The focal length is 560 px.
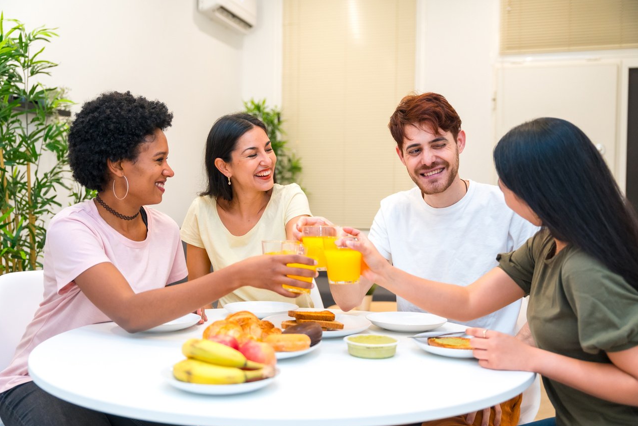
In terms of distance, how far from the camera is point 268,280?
1.37 m

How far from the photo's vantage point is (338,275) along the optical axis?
1.51 meters

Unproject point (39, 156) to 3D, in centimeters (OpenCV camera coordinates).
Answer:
(-168, -34, 335)

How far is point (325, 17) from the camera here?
232 inches

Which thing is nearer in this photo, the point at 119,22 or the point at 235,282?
the point at 235,282

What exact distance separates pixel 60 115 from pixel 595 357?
10.8ft

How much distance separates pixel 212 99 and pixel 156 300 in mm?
4364

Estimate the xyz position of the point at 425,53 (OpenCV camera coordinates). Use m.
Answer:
(1.06, -1.59, 5.58)

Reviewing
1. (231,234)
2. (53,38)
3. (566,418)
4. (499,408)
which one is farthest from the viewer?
(53,38)

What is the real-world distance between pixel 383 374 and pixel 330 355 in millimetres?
188

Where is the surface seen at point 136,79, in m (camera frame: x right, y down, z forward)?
(-1.44, -1.05, 4.38)

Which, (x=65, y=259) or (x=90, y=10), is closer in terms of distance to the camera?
(x=65, y=259)

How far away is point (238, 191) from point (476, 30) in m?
3.86

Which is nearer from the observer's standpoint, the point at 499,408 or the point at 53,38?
the point at 499,408

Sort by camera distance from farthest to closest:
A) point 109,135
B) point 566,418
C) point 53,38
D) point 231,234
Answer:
1. point 53,38
2. point 231,234
3. point 109,135
4. point 566,418

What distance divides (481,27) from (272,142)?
2.32m

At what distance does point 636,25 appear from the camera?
16.7ft

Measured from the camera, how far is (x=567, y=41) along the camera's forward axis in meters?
5.22

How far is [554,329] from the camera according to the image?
124cm

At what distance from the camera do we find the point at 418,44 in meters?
5.62

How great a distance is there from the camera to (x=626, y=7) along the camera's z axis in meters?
5.09

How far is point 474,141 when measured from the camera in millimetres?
5455

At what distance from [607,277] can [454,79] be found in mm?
4677
